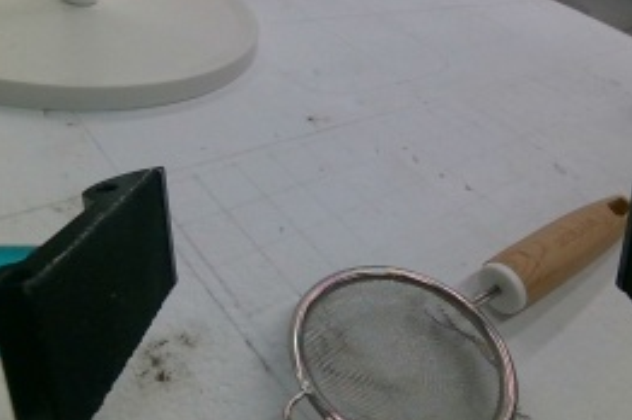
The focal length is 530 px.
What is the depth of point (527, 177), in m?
0.291
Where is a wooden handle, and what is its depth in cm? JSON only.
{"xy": [553, 254], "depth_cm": 20.8}
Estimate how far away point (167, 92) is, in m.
0.260
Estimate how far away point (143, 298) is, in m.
0.085
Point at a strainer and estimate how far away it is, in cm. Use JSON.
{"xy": [399, 351], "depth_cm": 17.6}
